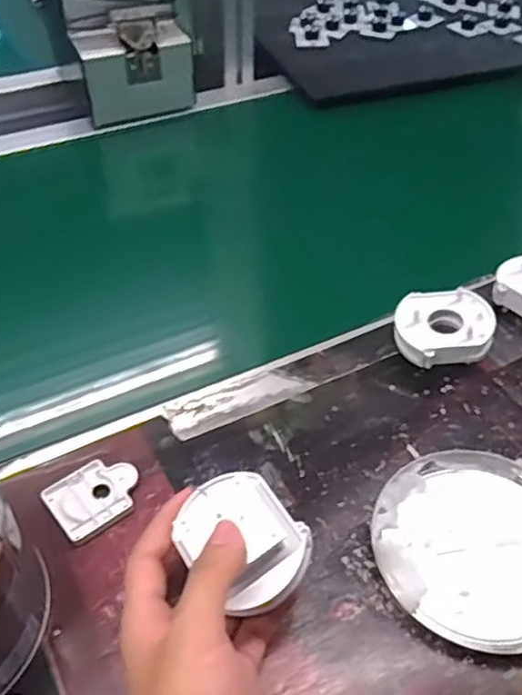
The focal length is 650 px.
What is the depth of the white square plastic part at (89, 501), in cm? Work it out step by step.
Edges: (56, 522), (136, 468)
Physical span ≈ 6.1 cm
Span in the image = √((136 - 56)² + (522 - 468)²) = 97 px
Distance = focal length × physical span / span in the image = 650 × 6.1 / 97 = 40.9 cm
